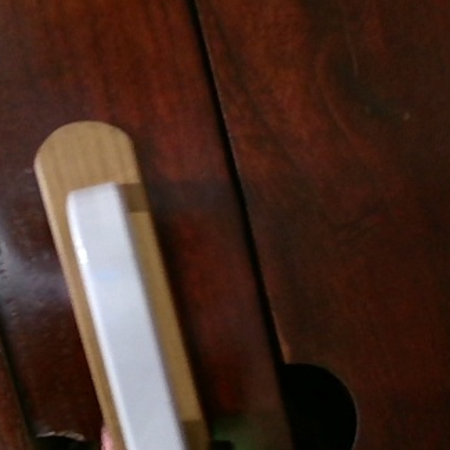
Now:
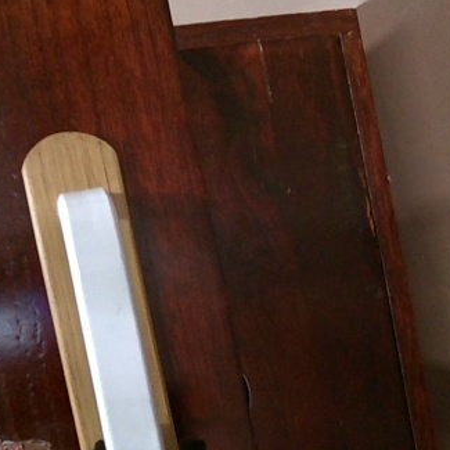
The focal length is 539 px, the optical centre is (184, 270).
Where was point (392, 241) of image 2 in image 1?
out of view
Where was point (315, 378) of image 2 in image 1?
out of view
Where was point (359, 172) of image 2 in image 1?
out of view
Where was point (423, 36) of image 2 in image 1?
out of view
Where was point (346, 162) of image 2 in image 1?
out of view
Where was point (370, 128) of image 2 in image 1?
out of view
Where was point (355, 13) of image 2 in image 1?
out of view
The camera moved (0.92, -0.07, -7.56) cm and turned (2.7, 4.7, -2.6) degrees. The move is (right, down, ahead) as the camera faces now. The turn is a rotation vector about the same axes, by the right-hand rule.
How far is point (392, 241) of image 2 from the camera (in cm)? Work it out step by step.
In image 1: out of view, so can't triangulate
Depth by eye: about 26.5 cm
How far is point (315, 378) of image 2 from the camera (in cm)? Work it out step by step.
In image 1: out of view, so can't triangulate
Depth by eye: about 26.1 cm
